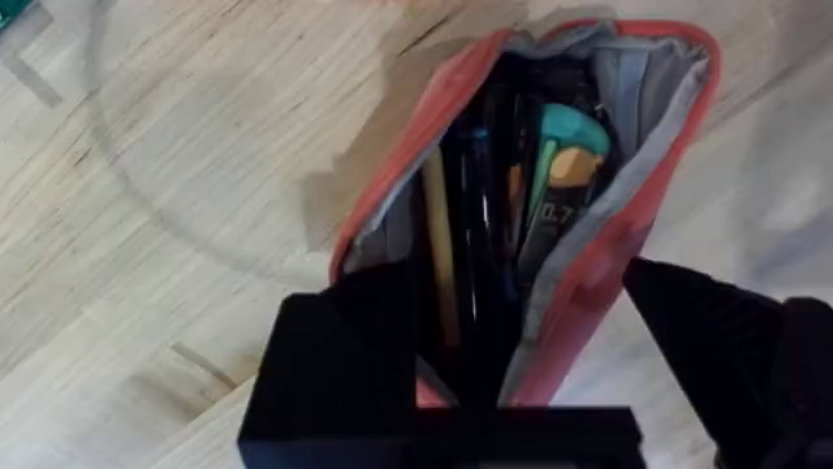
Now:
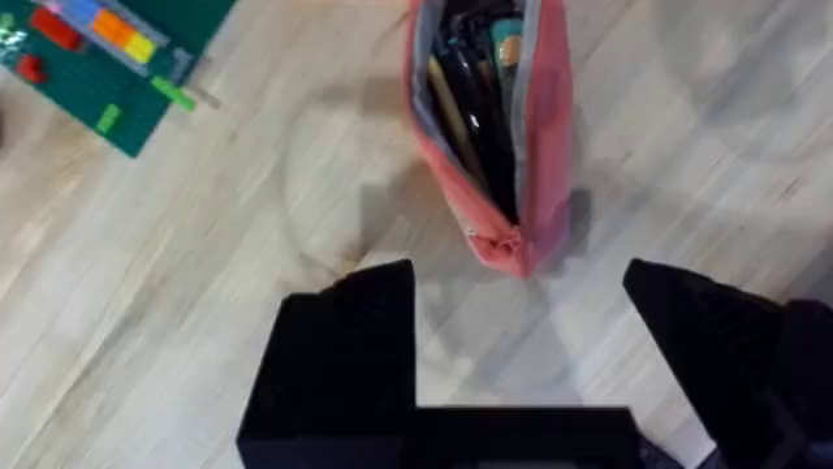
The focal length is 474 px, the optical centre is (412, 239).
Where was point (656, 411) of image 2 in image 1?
out of view
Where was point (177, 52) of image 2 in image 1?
out of view
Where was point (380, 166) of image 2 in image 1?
[322, 251]
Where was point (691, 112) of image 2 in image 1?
[736, 267]
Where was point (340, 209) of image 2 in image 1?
[249, 296]
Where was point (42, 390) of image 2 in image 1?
out of view
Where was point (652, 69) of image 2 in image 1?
[717, 207]
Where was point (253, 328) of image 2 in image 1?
[90, 423]
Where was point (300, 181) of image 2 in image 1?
[191, 249]
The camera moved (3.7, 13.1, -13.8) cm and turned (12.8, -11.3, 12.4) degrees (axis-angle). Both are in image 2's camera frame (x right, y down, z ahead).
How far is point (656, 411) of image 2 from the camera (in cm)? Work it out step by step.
Match in image 1: out of view, so can't triangulate
Depth ≈ 42.8 cm
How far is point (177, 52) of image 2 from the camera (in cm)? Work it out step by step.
Match in image 1: out of view, so can't triangulate
Depth ≈ 33.0 cm
